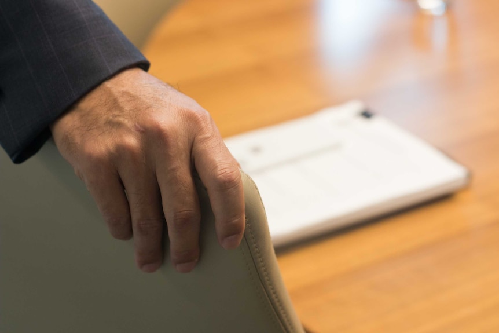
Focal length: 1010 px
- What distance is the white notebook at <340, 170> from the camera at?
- 43.5 in
